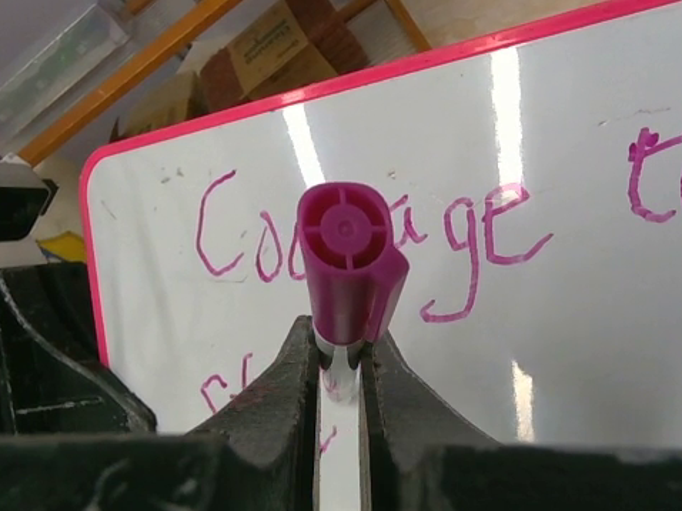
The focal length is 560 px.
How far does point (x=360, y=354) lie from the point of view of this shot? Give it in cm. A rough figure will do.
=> It's about 12 cm away.
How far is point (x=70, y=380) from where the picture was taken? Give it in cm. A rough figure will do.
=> 30 cm, roughly.
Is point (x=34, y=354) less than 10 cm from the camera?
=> no
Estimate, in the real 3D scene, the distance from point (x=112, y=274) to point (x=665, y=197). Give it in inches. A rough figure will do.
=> Roughly 10 in in a straight line.
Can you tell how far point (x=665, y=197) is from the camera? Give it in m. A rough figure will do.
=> The camera is 0.16 m from point (x=665, y=197).
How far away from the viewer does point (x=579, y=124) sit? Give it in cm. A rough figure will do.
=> Roughly 17 cm from the viewpoint.
